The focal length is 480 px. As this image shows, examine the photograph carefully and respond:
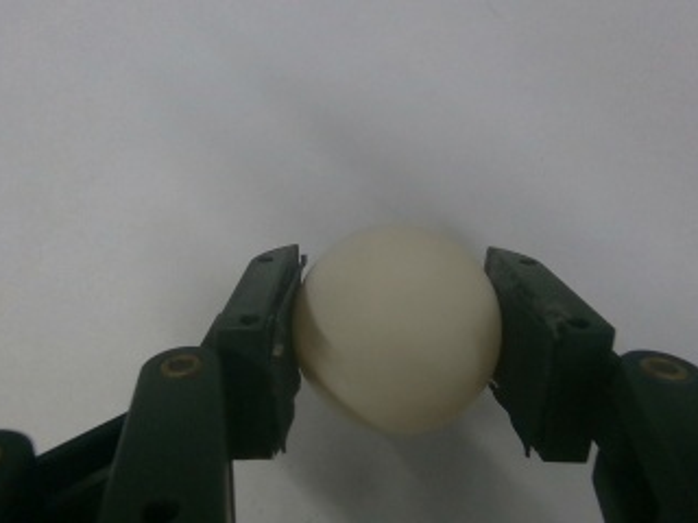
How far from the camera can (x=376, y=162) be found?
5.96 inches

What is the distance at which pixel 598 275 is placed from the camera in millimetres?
142

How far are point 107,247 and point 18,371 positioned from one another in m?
0.041

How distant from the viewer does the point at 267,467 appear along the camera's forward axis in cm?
12.1

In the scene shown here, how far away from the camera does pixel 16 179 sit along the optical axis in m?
0.145

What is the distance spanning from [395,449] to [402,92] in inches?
4.44

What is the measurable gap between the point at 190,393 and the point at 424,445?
81 mm

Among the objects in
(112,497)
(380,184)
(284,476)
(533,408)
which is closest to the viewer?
(112,497)

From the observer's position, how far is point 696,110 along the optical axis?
0.533 feet

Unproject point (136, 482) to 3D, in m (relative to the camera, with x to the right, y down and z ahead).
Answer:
(-0.022, 0.023, 0.048)

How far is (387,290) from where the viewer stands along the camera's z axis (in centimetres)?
8.2

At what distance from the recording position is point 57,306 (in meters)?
0.133

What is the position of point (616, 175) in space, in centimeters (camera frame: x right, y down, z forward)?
(8.6, -2.8, 15.3)

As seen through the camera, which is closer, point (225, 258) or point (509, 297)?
point (509, 297)

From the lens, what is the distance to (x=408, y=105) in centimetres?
15.9

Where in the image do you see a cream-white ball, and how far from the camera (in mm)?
(398,327), 80 mm

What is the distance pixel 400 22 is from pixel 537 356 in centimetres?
14.0

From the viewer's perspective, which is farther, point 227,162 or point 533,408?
point 227,162
